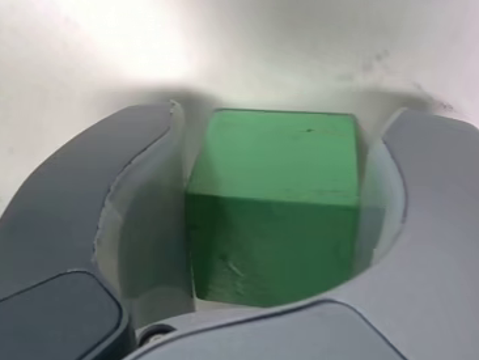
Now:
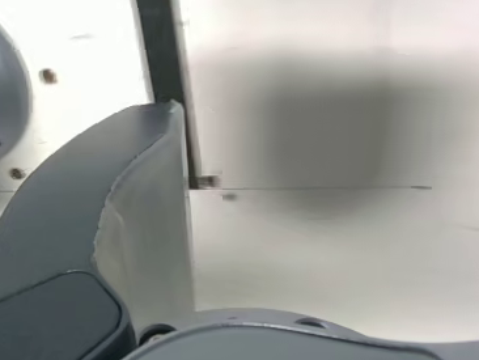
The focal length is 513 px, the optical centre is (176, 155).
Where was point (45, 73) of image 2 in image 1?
out of view
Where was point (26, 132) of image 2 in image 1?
out of view
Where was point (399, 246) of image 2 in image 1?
[281, 89]
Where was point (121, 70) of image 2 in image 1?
out of view
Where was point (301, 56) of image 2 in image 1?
out of view
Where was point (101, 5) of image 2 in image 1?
out of view
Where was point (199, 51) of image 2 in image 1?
out of view
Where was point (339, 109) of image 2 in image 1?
out of view
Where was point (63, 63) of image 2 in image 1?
out of view
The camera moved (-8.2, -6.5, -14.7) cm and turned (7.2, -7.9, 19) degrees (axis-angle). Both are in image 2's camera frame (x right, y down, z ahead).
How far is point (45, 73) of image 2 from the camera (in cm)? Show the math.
In image 1: out of view, so can't triangulate
Depth ≈ 26.6 cm
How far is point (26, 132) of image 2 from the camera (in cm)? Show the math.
In image 1: out of view, so can't triangulate
Depth ≈ 28.8 cm
